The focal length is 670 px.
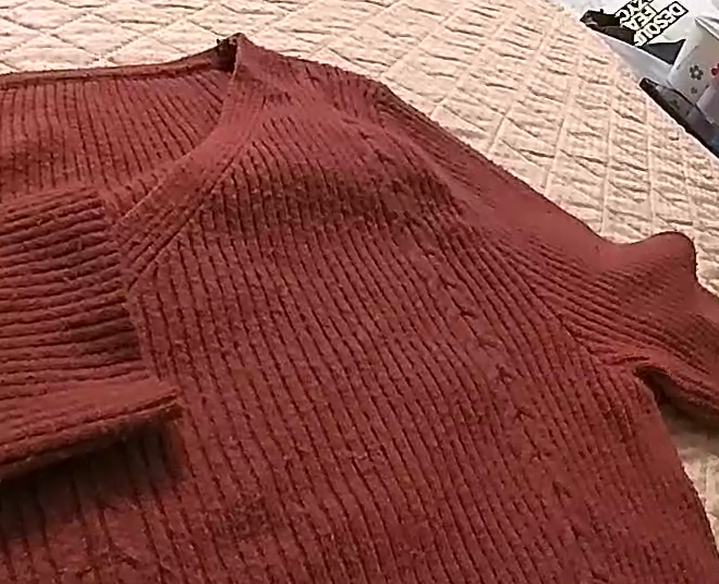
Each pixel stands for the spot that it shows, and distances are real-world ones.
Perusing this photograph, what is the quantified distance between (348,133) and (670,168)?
10.54 inches

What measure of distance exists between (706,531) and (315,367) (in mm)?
128

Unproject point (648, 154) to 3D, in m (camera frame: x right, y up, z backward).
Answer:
(0.184, 0.092, -0.392)

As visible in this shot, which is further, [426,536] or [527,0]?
[527,0]

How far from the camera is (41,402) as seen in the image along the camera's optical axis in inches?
4.53

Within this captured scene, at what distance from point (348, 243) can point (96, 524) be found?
0.106 m

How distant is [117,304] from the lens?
0.449 ft

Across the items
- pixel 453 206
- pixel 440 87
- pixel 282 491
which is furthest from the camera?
pixel 440 87

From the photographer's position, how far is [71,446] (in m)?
0.111

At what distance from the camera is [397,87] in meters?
0.304

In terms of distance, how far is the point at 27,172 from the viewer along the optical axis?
0.174 m

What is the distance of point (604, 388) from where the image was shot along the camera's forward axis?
187 mm

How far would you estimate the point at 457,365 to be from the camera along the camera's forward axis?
6.71 inches

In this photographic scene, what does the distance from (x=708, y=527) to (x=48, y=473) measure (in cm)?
17.9

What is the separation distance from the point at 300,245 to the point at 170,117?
76 mm

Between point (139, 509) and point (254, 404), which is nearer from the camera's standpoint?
point (139, 509)

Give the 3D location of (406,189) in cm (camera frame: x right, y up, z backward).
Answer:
(1.6, 3.3, -21.5)

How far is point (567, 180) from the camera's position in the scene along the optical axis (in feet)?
1.012

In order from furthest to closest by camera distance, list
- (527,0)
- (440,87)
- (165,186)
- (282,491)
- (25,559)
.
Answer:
(527,0) → (440,87) → (165,186) → (282,491) → (25,559)

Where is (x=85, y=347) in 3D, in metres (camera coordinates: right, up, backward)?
(-0.056, -0.010, -0.130)

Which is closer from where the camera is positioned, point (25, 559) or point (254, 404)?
point (25, 559)

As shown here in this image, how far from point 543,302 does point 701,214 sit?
8.85 inches

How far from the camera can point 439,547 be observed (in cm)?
13.7
